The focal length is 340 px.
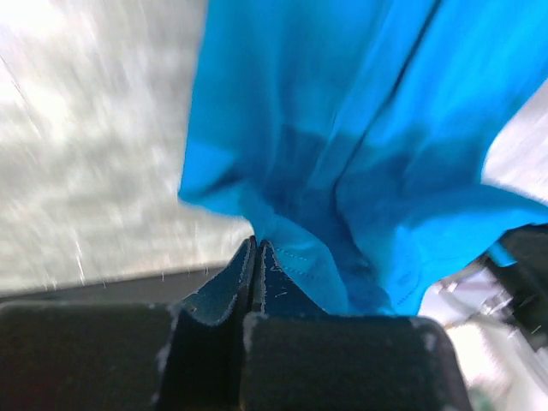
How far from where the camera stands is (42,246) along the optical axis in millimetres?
197

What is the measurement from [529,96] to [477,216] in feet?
0.362

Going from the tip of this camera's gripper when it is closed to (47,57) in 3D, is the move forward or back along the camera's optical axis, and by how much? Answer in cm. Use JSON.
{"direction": "back", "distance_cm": 2.5}

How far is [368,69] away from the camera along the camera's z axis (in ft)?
0.563

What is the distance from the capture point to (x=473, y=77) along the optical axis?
0.653 ft

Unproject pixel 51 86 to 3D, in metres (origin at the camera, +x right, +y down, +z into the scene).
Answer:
(-0.088, -0.048, 0.132)

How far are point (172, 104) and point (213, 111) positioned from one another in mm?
19

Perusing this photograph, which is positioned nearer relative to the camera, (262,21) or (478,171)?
(262,21)

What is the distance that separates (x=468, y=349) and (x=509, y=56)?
2.660ft

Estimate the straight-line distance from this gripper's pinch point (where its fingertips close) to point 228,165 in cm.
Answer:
5.6

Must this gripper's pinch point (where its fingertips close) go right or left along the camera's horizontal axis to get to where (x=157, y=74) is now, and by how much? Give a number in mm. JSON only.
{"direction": "left", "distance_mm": 43}

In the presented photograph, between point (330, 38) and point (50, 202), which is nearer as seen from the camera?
point (330, 38)

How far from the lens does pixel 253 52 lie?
0.146 metres

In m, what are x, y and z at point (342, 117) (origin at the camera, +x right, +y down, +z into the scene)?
(0.040, -0.051, 0.190)

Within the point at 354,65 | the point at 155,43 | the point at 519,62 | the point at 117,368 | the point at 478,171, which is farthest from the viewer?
the point at 478,171

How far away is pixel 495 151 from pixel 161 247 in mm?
274

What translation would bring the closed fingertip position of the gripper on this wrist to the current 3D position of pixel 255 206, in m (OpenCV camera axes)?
(-0.003, -0.018, 0.031)

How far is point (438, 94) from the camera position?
200mm

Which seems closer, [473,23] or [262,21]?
[262,21]

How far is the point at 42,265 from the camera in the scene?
210mm

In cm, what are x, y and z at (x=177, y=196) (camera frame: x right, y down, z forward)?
(-5.7, -0.7, 20.0)

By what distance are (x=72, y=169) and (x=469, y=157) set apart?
0.834 feet

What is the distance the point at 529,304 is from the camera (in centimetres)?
37.7

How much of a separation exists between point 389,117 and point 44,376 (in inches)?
8.08

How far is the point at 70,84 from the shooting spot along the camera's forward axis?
13.4 cm

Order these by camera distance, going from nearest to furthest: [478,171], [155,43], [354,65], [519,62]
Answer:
[155,43]
[354,65]
[519,62]
[478,171]

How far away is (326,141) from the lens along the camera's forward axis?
0.199 metres
